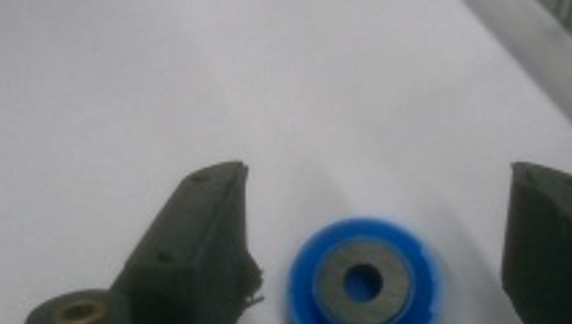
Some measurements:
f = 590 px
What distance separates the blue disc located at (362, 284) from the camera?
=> Roughly 0.111 m from the viewpoint.
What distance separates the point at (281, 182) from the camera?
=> Roughly 0.132 m from the viewpoint.
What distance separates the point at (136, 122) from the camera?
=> Roughly 0.147 m from the viewpoint.
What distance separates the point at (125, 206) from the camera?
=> Roughly 0.135 m from the viewpoint.
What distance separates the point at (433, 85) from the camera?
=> Roughly 0.140 m from the viewpoint.
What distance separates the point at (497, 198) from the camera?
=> Roughly 0.123 m from the viewpoint.
